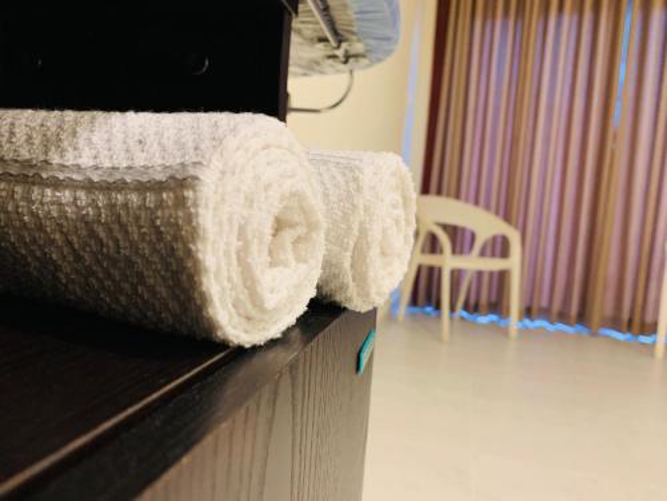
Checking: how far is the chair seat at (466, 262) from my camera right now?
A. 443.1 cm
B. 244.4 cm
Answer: A. 443.1 cm
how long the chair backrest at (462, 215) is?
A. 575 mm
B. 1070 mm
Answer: A. 575 mm
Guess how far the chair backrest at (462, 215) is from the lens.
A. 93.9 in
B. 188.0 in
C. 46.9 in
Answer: B. 188.0 in
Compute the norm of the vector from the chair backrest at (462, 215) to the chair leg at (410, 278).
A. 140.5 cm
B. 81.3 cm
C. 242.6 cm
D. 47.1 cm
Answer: D. 47.1 cm
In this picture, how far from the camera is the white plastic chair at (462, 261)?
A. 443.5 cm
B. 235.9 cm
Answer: A. 443.5 cm
